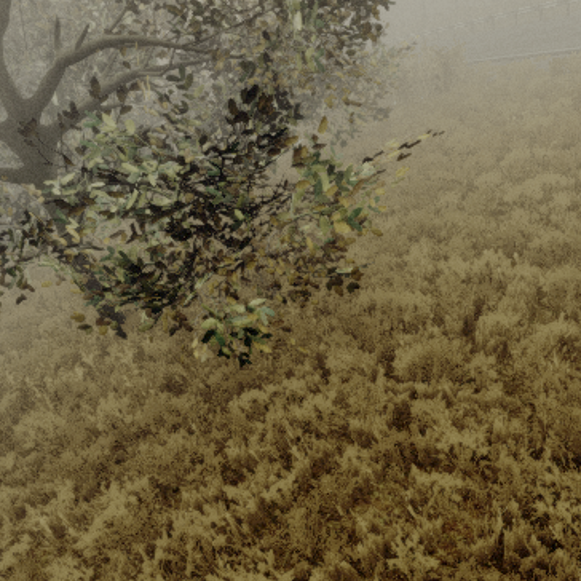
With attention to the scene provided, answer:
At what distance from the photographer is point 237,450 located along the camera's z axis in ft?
19.1

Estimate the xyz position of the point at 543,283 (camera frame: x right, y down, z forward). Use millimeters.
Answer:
(3296, -59, 6848)

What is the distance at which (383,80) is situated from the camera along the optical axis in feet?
50.2

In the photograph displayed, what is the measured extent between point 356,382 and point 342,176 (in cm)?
252

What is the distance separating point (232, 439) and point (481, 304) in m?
3.88

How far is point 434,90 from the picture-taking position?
21.2 metres

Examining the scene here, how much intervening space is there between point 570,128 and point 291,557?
11154mm

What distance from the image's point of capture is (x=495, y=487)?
4008 mm

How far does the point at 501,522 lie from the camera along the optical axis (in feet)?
13.1

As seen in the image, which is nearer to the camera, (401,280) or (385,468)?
(385,468)

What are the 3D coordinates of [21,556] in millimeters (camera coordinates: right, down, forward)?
(-2982, 2947, 5282)

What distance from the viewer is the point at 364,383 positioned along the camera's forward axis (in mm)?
6336

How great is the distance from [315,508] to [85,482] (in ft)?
10.8

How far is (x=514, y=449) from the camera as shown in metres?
4.83

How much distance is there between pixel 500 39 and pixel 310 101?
19.8 m

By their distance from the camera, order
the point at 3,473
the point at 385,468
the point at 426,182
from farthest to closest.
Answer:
1. the point at 426,182
2. the point at 3,473
3. the point at 385,468

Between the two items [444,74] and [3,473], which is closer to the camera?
[3,473]

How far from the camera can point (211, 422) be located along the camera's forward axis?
6763mm

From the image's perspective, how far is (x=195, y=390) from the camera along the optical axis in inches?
291

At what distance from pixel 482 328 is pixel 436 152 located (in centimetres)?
858

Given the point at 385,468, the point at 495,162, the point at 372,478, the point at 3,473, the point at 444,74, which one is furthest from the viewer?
the point at 444,74

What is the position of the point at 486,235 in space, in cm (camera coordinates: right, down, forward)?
(321, -86, 870)

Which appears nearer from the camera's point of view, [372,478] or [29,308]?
[372,478]
